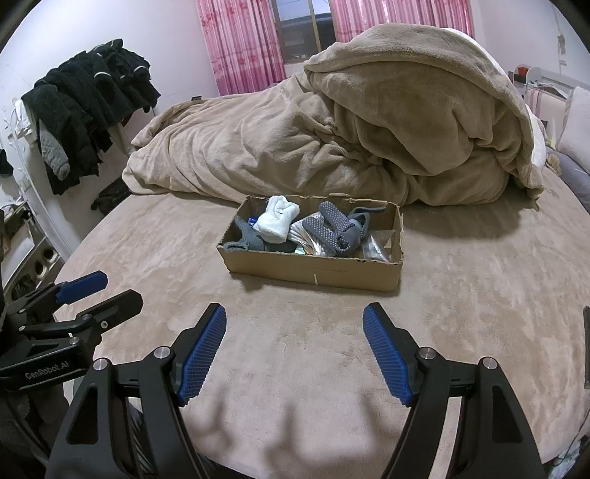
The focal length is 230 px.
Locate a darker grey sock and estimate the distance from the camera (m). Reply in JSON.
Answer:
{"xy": [244, 242], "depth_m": 0.318}

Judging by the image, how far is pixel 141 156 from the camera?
25.93 inches

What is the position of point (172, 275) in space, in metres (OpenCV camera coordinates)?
(-0.223, 0.064, 0.380)

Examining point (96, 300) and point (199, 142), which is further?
point (199, 142)

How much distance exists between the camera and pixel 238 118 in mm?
532

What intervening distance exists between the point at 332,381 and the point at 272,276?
0.173 metres

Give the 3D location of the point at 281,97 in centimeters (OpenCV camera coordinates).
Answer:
(-3.7, -40.7, 58.2)

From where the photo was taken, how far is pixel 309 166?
408 mm

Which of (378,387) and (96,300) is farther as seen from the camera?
(96,300)

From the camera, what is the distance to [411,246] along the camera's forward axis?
35.4cm

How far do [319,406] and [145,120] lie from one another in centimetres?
216.5

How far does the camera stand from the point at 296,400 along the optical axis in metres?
0.213

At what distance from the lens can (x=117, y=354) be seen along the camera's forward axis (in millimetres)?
263

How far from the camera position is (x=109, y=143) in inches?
48.51

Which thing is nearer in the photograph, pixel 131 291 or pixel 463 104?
pixel 131 291

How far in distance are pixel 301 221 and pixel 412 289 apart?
0.614 ft

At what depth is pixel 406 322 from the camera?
260 mm

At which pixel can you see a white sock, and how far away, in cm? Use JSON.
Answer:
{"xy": [277, 220], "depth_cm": 32.1}

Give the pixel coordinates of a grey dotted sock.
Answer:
(336, 230)

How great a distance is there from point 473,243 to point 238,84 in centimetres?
296.1
